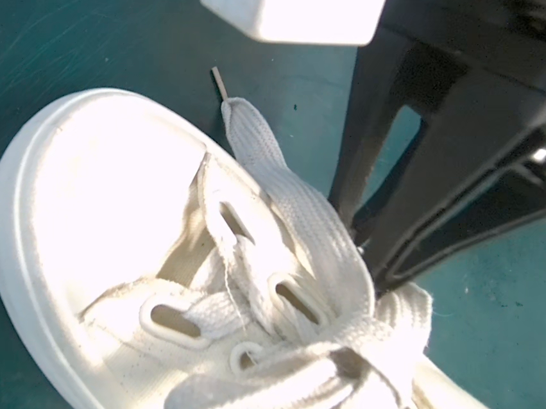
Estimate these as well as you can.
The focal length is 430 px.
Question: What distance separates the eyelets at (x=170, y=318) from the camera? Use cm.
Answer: Looks like 14.3 cm.

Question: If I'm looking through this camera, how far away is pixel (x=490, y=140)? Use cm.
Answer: The camera is 12.1 cm from pixel (x=490, y=140).

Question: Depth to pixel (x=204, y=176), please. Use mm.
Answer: It's roughly 156 mm from the lens.

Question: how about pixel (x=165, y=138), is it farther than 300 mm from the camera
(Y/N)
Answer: N

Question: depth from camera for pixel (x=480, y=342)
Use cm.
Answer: The camera is 28.4 cm from pixel (x=480, y=342).

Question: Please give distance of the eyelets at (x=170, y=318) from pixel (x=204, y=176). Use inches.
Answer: approx 1.9 in

